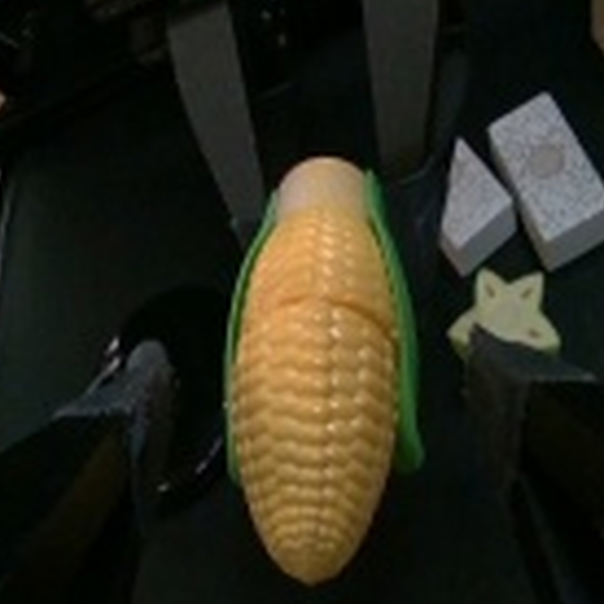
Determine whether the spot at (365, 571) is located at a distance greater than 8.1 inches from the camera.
yes
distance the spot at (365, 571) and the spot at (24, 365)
11.2 inches
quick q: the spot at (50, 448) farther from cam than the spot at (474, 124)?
no
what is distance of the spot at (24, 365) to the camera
19.2 inches
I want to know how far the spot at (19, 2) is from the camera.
26.9 inches
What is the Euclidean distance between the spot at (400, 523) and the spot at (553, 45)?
9.9 inches
